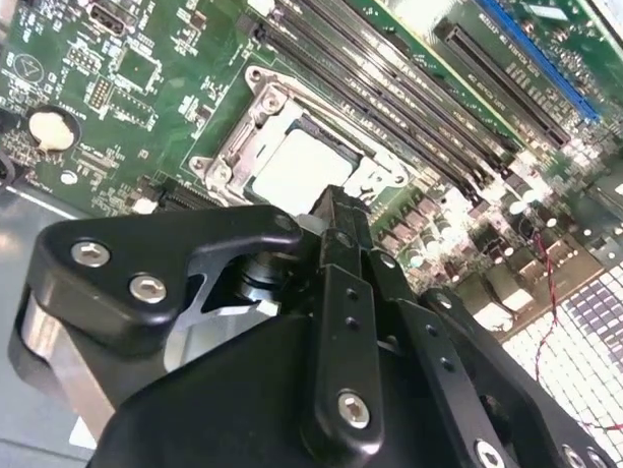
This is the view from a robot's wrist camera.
How far does the camera sit from point <572, 80>? A rough figure will do. Tell me briefly.
Answer:
176 mm, roughly.
So how far away from us is the cpu cover at <244, 133> in this picture? A rough figure will do. Answer in a sentence.
Answer:
It's about 198 mm away.
Now determine: point <326, 389> or point <428, 67>, which is farther from the camera? Tell me briefly.
Answer:
point <428, 67>
Point <136, 103> vs point <566, 52>: how much deeper into the scene is the first? A rough figure will do. Tell me briefly.
Answer:
Roughly 40 mm farther from the camera.
Tell me which of point <228, 242> and point <269, 421> sits nearer to the lens. Answer in a sentence.
Answer:
Point <269, 421> is in front.
